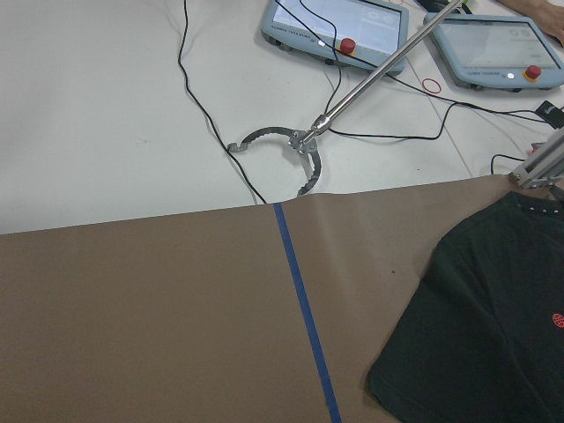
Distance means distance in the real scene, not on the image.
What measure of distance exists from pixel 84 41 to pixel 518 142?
2.776ft

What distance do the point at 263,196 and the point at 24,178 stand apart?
0.343 metres

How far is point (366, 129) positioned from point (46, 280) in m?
0.566

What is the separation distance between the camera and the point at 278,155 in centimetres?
68.5

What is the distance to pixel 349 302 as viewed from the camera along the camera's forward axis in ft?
1.531

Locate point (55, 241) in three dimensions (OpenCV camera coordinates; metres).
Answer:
(-0.244, 0.029, 0.440)

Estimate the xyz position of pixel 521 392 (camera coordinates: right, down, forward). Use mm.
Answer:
(259, 194, 443)

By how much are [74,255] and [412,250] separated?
0.395m

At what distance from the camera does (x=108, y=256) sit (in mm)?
442

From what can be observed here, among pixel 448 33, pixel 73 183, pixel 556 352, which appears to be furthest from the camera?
pixel 448 33

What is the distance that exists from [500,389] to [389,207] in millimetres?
243

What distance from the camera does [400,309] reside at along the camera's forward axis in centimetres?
47.5

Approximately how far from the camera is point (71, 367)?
384 mm

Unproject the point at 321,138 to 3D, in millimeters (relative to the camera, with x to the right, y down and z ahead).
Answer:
(68, -133, 723)

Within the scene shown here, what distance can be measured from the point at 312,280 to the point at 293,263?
0.030 metres

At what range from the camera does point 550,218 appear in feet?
1.907

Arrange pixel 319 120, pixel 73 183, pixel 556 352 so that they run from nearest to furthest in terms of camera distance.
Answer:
pixel 556 352
pixel 73 183
pixel 319 120

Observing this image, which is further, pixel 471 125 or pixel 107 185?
pixel 471 125

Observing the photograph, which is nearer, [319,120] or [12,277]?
[12,277]

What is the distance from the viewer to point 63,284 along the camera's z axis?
420 millimetres

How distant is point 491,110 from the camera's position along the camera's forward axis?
0.848 metres

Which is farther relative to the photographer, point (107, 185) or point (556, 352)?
point (107, 185)

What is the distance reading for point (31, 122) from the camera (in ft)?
2.062
